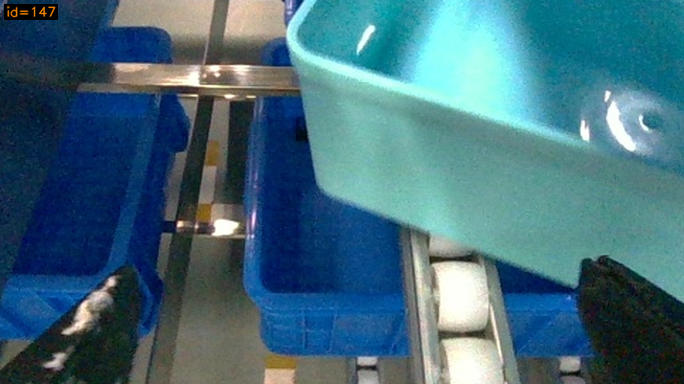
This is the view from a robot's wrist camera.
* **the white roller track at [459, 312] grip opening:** 1 in
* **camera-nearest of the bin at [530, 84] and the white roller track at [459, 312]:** the white roller track
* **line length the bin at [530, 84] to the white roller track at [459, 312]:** 7 in
